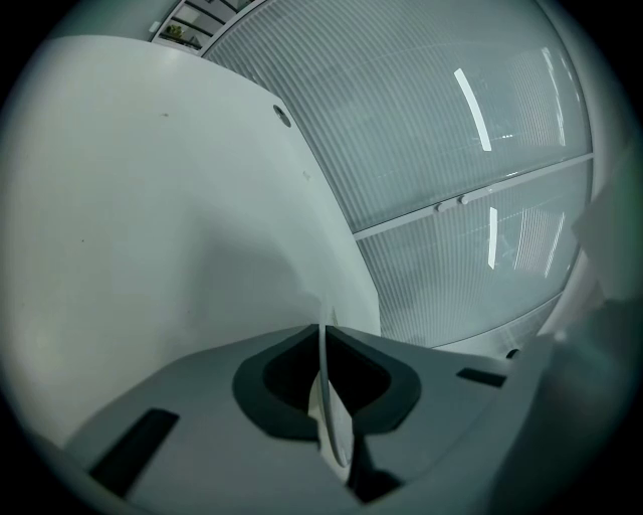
Measured from the camera, the surface at (286, 289) is 6 inches away.
The segment joining the surface at (275, 185) and the surface at (224, 208) has a length of 4 inches.
From where the picture was taken, the surface at (228, 267) is about 4 inches away.
Measured from the camera, the closer of the surface at (275, 185) and the surface at (272, 320) is the surface at (272, 320).
